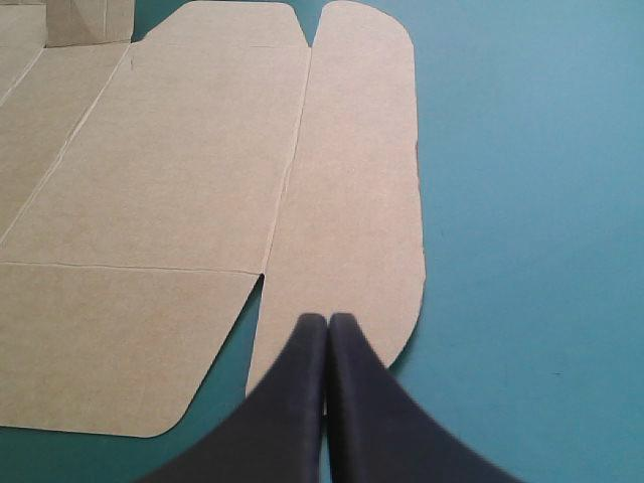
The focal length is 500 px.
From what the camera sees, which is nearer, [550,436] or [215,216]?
[550,436]

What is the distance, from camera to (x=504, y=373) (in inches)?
10.32

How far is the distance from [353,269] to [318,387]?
22.3cm

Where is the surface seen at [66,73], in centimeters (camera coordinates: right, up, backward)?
(-23.3, 13.3, -46.1)

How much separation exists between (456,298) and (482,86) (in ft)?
0.682

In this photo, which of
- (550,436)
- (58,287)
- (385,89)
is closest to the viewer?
(550,436)

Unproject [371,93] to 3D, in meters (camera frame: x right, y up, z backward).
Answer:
(0.043, 0.105, -0.419)

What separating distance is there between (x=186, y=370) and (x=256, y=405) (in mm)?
211

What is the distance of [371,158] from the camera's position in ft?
1.216

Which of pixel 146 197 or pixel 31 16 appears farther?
pixel 31 16

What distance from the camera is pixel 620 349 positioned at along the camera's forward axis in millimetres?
266

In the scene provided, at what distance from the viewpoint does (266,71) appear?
44.7cm

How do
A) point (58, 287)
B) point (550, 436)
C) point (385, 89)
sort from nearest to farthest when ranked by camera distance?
1. point (550, 436)
2. point (58, 287)
3. point (385, 89)

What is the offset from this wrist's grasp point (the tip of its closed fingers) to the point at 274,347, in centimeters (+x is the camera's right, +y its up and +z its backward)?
(-2.7, -4.0, -15.6)

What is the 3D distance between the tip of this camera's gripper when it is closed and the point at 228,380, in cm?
16.4

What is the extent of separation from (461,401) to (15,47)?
1.675ft

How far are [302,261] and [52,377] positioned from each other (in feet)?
0.502

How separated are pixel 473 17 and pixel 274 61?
7.85 inches

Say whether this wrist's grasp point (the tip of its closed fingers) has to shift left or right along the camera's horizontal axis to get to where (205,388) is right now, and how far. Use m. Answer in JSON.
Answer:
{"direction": "left", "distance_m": 0.063}

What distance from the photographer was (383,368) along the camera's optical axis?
0.093 metres

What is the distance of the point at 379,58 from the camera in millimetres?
450

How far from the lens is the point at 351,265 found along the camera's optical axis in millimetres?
310

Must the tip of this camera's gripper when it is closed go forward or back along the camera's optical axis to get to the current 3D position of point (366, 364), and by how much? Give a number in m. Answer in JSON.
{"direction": "back", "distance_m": 0.030}

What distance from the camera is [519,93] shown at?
0.406 meters

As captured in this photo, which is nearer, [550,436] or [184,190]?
[550,436]

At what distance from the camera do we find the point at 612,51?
0.435 m

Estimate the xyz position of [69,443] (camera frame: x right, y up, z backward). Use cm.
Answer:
(-12.7, -11.4, -25.3)
